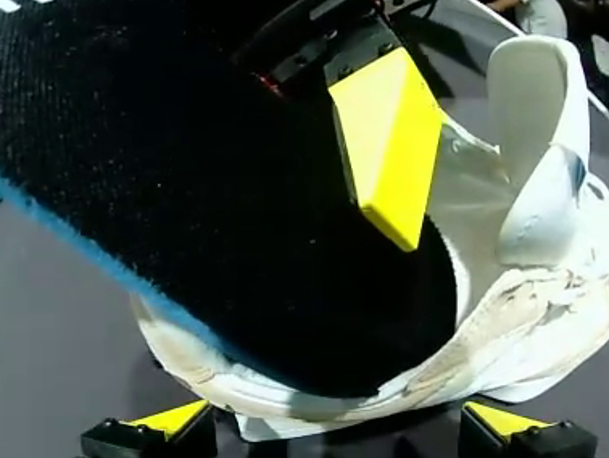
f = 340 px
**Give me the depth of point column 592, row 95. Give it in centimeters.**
Roughly 34 cm.

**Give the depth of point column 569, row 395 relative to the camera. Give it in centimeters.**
Roughly 14 cm.

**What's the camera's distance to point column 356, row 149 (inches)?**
Roughly 3 in.

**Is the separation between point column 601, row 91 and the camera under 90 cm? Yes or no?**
No.

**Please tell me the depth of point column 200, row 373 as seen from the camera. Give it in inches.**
Roughly 4 in.

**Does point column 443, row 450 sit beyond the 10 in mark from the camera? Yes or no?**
No.

